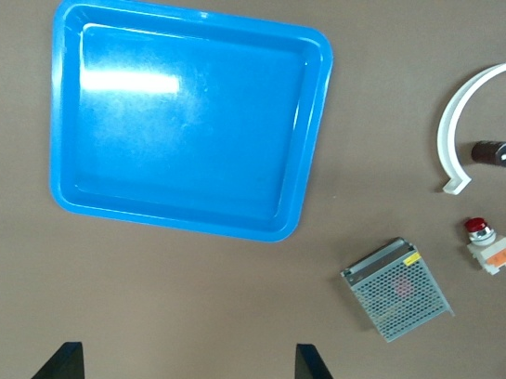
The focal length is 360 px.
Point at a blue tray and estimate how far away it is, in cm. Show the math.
Position in the image: (187, 111)
Opposite edges: (52, 99), (316, 138)
Apparent size = √((316 - 52)² + (138 - 99)²) = 267 px
Physical size ≈ 33.5 cm
Distance from the camera = focal length × physical size / apparent size = 360 × 33.5 / 267 = 45.2 cm
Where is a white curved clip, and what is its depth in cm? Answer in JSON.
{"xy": [447, 129], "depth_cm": 45.4}
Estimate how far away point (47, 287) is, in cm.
55.0
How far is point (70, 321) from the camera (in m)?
0.566
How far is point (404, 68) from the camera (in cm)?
45.2
